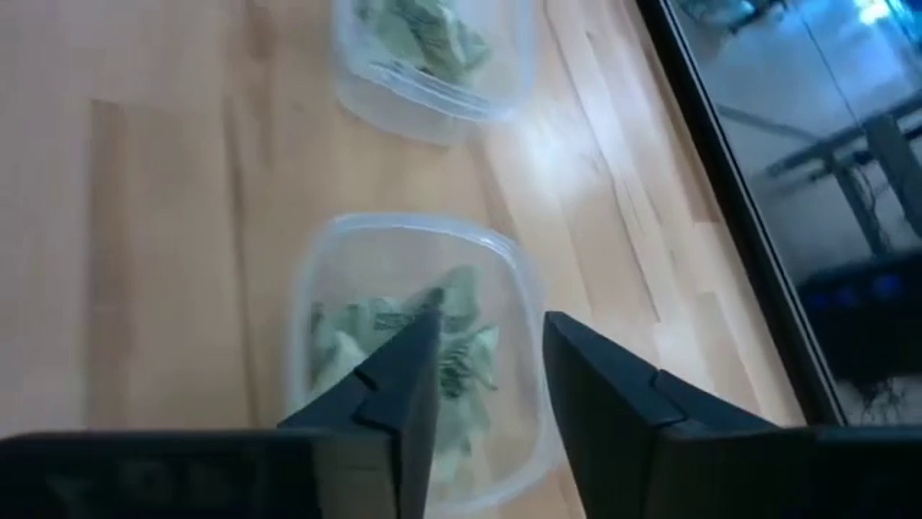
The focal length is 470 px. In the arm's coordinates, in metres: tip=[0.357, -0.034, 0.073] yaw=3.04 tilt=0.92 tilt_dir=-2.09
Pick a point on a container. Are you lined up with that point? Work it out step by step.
Container: at (401, 261)
Going straight down, the gripper lands at: (379, 393)
Error right in the image ≈ -0.004 m
Error up in the image ≈ 0.044 m
Image right, in the arm's axes = (cos(yaw), sin(yaw)) = (cos(3.04), sin(3.04)) = (-0.995, 0.101)
Image up, in the arm's axes = (-sin(yaw), cos(yaw)) = (-0.101, -0.995)
Move = error right * image right + error up * image up = -0.004 * (-0.995, 0.101) + 0.044 * (-0.101, -0.995) = (0.000, -0.044) m
Goal = tip + move = (0.357, -0.034) + (0.000, -0.044) = (0.357, -0.078) m
Distance to move = sqrt(0.000^2 + (-0.044)^2) = 0.044 m
Lined up (within 0.02 m)? 0.044 >= 0.02, so no
